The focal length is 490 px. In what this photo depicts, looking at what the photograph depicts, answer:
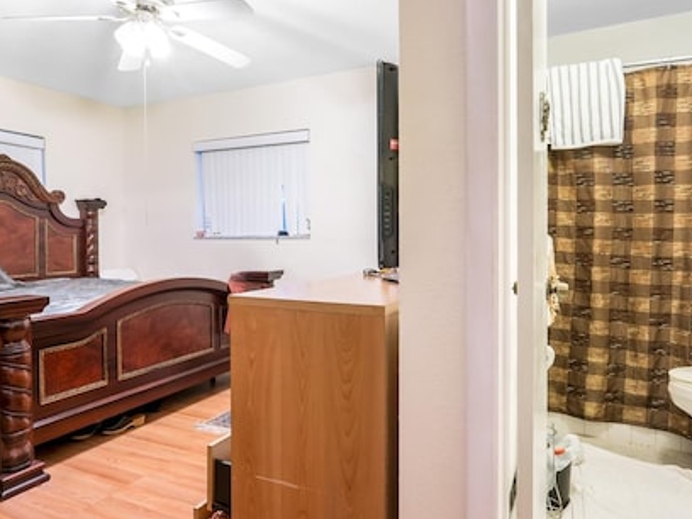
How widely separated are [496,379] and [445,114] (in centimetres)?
44

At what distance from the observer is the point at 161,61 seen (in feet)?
11.3

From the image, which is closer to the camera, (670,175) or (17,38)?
(670,175)

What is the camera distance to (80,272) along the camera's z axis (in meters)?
4.37

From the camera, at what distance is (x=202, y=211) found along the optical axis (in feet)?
14.9

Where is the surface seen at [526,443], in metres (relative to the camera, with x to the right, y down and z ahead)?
(0.31, 0.31, 0.86)

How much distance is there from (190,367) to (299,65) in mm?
2291

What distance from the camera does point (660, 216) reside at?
2.49m

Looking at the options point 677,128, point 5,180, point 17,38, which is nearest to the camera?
point 677,128

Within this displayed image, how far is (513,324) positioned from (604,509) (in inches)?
59.7

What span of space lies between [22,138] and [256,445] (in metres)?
3.99

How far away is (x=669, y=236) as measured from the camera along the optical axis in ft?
8.11

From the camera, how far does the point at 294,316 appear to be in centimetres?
107

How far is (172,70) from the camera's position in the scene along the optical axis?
3642 millimetres

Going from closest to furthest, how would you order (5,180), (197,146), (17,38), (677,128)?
(677,128) < (17,38) < (5,180) < (197,146)

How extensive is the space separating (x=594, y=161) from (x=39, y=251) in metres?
4.16

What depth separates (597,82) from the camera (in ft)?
8.16

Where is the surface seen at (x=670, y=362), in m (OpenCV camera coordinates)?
(1.60, 0.50, 2.51)

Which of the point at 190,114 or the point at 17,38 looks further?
the point at 190,114

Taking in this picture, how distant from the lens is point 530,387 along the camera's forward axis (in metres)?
0.84

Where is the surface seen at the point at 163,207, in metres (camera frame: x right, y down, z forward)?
(-1.78, -0.51, 4.67)

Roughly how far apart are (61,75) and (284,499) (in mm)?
3856
